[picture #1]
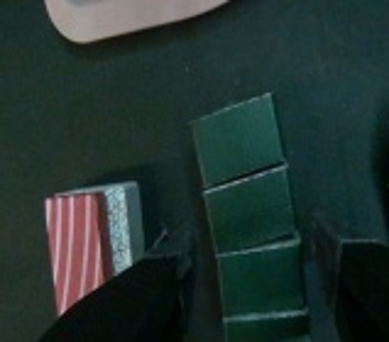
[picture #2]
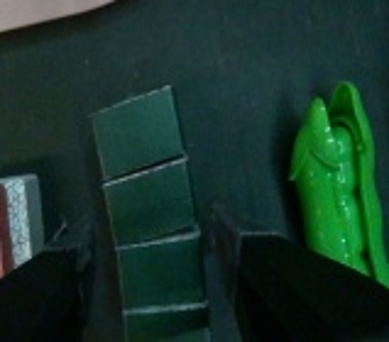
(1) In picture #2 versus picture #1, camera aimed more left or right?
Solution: right
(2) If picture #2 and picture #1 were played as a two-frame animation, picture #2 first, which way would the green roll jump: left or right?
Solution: right
